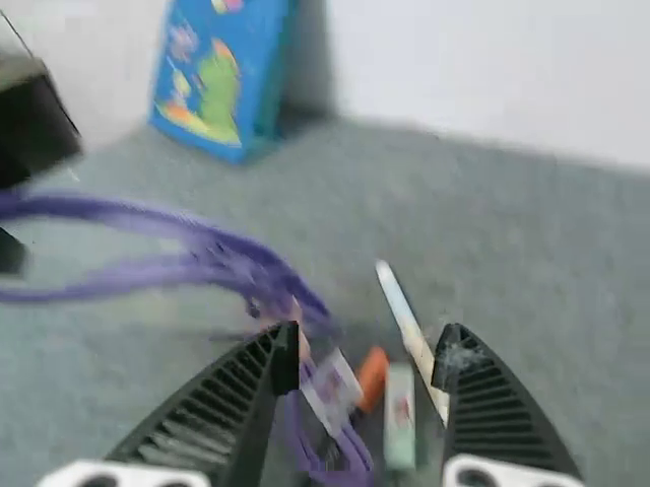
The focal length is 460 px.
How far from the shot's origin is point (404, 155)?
49.4 cm

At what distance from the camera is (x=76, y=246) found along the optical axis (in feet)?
1.519

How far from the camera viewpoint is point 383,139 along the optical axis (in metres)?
0.525

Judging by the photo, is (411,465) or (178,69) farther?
(178,69)

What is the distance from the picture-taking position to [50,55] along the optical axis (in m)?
0.982

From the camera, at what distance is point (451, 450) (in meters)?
0.082

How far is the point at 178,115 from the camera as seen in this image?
0.576 metres

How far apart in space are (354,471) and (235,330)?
0.462 feet

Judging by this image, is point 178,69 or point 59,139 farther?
point 59,139

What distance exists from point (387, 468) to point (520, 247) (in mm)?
205

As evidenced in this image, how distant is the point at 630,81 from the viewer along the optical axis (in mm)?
382

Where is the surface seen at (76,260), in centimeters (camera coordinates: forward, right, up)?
(44.6, -25.1, -1.6)

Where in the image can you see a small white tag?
(331, 391)

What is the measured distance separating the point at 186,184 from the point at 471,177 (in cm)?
30.8

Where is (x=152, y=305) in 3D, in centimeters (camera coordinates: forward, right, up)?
(38.6, -15.3, -5.2)

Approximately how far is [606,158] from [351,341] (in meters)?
0.307

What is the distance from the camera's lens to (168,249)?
436 mm

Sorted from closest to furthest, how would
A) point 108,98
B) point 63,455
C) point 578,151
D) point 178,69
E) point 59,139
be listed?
point 63,455
point 578,151
point 178,69
point 108,98
point 59,139
